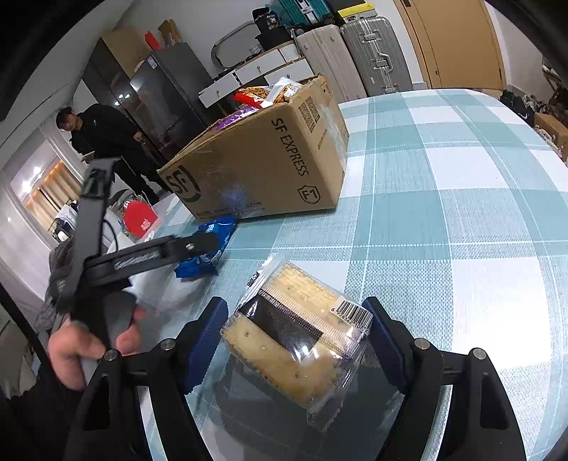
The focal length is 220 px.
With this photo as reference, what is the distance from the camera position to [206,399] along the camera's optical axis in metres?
0.141

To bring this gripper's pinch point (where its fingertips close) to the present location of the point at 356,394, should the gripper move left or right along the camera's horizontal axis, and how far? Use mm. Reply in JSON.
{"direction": "right", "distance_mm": 37}

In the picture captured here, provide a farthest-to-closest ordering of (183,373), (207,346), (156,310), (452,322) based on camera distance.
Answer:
(156,310)
(452,322)
(207,346)
(183,373)

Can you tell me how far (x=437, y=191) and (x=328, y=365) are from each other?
0.598 ft

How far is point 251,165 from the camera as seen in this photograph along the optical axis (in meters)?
0.194

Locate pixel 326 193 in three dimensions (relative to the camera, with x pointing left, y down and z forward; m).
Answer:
(-0.030, -0.047, 0.196)

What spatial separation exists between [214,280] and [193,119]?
238.5 centimetres

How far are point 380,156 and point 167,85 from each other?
2499mm

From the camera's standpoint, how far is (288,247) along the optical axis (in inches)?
8.41

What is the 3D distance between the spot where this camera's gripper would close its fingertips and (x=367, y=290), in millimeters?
56

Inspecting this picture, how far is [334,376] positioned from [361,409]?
0.161ft

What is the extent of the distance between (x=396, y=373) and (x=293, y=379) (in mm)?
44

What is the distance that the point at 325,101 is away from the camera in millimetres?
212

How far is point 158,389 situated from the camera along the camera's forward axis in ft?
0.151

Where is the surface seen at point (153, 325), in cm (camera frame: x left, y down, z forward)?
(18.9, 10.8, 23.5)

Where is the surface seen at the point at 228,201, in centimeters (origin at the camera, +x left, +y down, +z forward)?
(7.9, -5.2, 24.9)

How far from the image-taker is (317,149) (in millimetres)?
172

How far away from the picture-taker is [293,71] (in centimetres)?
141.2

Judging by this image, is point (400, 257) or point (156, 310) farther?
point (156, 310)

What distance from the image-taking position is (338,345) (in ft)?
0.291

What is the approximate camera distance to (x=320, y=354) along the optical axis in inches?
3.42

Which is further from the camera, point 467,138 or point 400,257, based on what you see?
point 467,138

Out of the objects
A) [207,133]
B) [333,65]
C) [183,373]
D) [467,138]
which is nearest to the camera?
[183,373]

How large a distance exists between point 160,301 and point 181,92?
7.743 ft

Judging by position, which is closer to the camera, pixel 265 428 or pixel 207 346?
pixel 207 346

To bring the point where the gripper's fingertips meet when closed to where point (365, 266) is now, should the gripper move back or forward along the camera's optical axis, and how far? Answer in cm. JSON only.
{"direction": "forward", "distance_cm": 3.4}

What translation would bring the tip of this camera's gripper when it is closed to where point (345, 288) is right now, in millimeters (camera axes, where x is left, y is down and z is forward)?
(-37, -4, 30)
